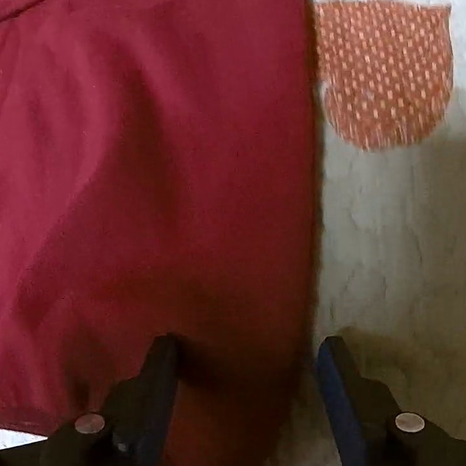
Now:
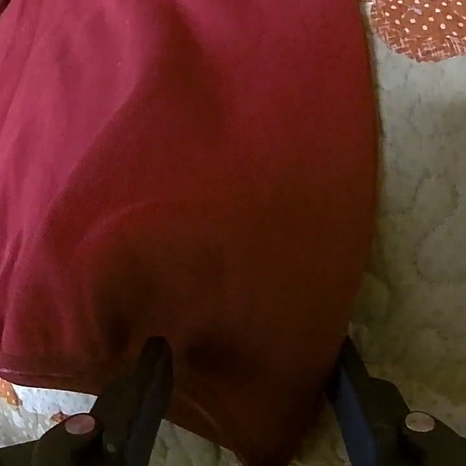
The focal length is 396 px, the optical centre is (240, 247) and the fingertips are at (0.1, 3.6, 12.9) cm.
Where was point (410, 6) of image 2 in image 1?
[364, 89]
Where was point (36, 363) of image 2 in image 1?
[9, 413]
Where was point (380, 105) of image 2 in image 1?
[322, 195]
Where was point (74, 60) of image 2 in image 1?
[46, 116]
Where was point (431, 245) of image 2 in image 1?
[357, 332]
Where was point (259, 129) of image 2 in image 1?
[207, 215]
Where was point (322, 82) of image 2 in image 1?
[268, 171]
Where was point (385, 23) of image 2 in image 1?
[337, 108]
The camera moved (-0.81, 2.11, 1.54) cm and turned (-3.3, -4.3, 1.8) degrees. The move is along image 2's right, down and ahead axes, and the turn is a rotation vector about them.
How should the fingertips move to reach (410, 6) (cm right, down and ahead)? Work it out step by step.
Same point in image 1: (364, 89)
Lens distortion: too large to triangulate
Depth ≈ 12.7 cm
Right of the camera ≈ 6.8 cm
Down from the camera ≈ -9.7 cm
Offset = (right, down, depth) − fingertips = (6.8, -9.7, 12.7) − (0.1, 3.6, 12.9) = (6.7, -13.3, -0.2) cm
If I closed now, would that point be between the fingertips? no
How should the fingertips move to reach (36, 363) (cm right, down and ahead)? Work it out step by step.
Same point in image 1: (9, 413)
Lens distortion: too large to triangulate
Depth ≈ 14.3 cm
Right of the camera ≈ -8.4 cm
Down from the camera ≈ 4.8 cm
Offset = (right, down, depth) − fingertips = (-8.4, 4.8, 14.3) − (0.1, 3.6, 12.9) = (-8.5, 1.2, 1.4) cm
If I closed now, would that point be between the fingertips? no
